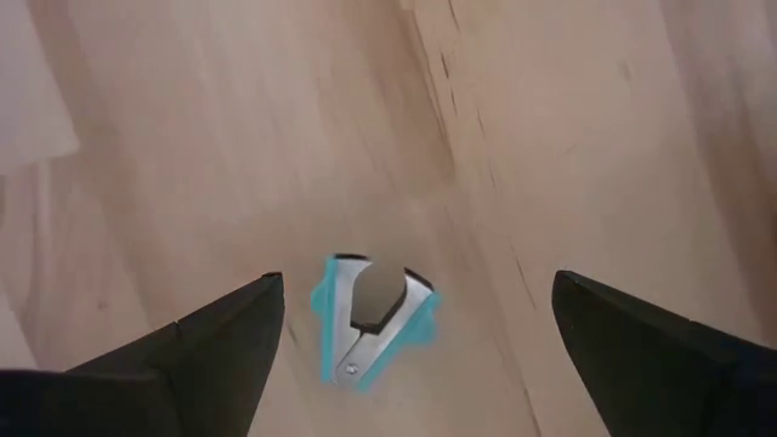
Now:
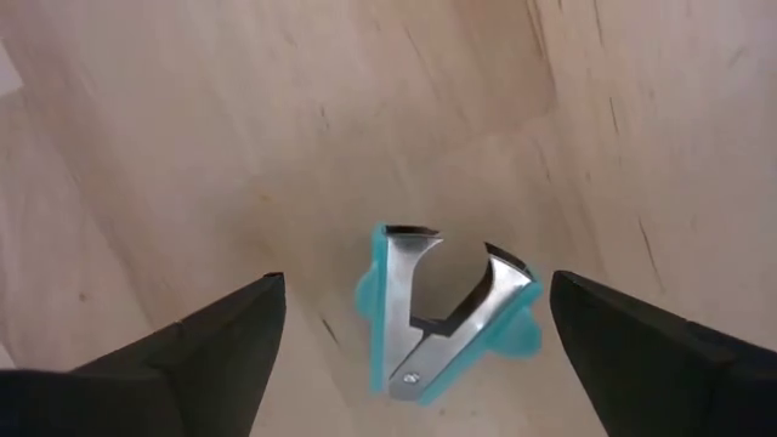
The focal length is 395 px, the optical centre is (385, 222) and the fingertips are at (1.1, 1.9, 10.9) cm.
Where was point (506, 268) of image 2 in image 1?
[416, 284]
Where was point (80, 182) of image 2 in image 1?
[111, 217]
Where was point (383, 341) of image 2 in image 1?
[331, 339]
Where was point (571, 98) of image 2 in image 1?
[465, 174]
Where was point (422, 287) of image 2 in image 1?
[359, 298]
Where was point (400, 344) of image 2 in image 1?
[343, 341]
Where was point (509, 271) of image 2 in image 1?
[418, 286]
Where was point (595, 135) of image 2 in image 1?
[482, 198]
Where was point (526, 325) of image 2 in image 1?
[429, 326]
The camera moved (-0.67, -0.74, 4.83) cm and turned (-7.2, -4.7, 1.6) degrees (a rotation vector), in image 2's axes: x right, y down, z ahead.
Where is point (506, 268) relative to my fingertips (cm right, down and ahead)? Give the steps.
In image 1: (416, 284)
Lens distortion: small
With the camera's turn undone = (416, 284) rotated by (7.2, 4.7, -1.6) degrees = (449, 233)
Shift in x = 449 − 506 = -57 px
Pixels from centre = 449 − 385 = 64 px
Depth = (focal length × move right − pixels from centre × move ahead) / shift = (395 × (-0.67) − 64 × 4.83) / (-57) = (-264.65 − 309.12) / (-57) = -573.77 / (-57) = 10.1 cm
Right of the camera = (x − centre x) × depth / focal length = (506 − 385) × 10.1 / 395 = 3.1 cm
Down from the camera = (y − centre y) × depth / focal length = (268 − 222) × 10.1 / 395 = 1.2 cm
Offset = (right, down, depth) − fingertips = (3.1, 1.2, 10.1) − (1.1, 1.9, 10.9) = (2.0, -0.7, -0.8) cm
Would the fingertips close on that exact spot? maybe
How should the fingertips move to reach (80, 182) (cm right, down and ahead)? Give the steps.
In image 1: (111, 217)
Lens distortion: small
With the camera's turn undone = (111, 217) rotated by (7.2, 4.7, -1.6) degrees = (154, 175)
Shift in x = 154 − 80 = 74 px
Pixels from centre = 154 − 385 = -231 px
Depth = (focal length × move right − pixels from centre × move ahead) / shift = (395 × (-0.67) − (-231) × 4.83) / 74 = (-264.65 − (-1115.73)) / 74 = 851.08 / 74 = 11.5 cm
Right of the camera = (x − centre x) × depth / focal length = (80 − 385) × 11.5 / 395 = -8.9 cm
Down from the camera = (y − centre y) × depth / focal length = (182 − 222) × 11.5 / 395 = -1.2 cm
Offset = (right, down, depth) − fingertips = (-8.9, -1.2, 11.5) − (1.1, 1.9, 10.9) = (-10.0, -3.1, 0.6) cm
Would the fingertips close on that exact spot? no
